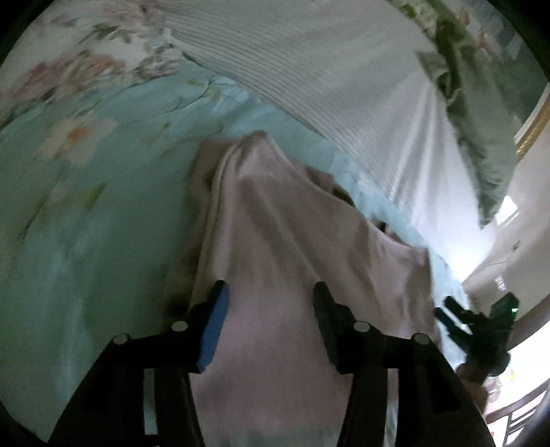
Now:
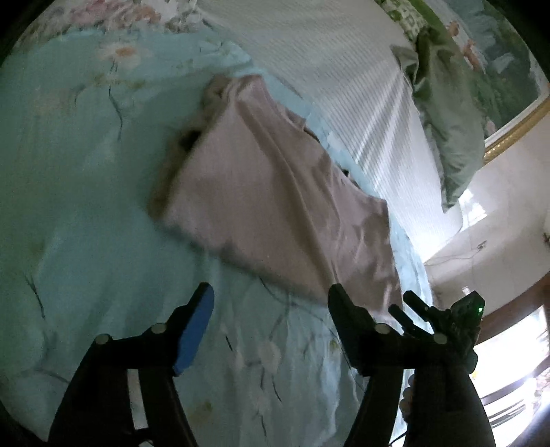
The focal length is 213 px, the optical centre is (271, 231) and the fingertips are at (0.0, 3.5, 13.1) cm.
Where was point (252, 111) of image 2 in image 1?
[261, 190]
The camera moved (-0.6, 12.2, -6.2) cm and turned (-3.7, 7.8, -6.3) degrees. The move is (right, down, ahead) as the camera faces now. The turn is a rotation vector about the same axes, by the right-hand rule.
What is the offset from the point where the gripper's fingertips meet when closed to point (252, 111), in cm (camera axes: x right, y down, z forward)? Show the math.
Same point in image 1: (261, 190)
Lens distortion: too large to triangulate
Depth ≈ 27.9 cm
Right of the camera ≈ -2.7 cm
Down from the camera ≈ -17.7 cm
Offset = (right, down, depth) − fingertips = (-2.7, -17.7, 27.9) − (0.0, 3.5, 13.1) = (-2.7, -21.2, 14.8) cm
Between the fingers? no
